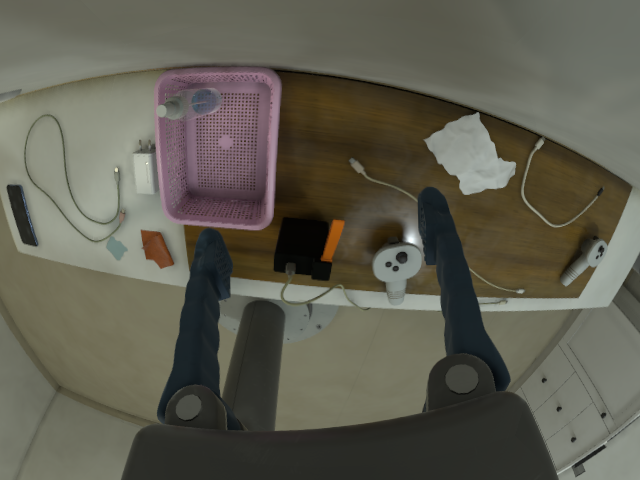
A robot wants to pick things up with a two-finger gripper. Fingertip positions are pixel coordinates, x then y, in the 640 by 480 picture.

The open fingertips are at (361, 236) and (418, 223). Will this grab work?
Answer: No

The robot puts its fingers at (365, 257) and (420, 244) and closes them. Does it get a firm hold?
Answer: Yes

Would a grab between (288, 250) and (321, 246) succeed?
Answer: No

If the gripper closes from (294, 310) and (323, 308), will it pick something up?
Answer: No

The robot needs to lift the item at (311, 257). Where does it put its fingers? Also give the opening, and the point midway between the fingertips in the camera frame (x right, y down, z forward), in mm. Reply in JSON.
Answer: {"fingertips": [[273, 281], [303, 279]], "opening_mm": 36, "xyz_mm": [-38, 48, 342]}

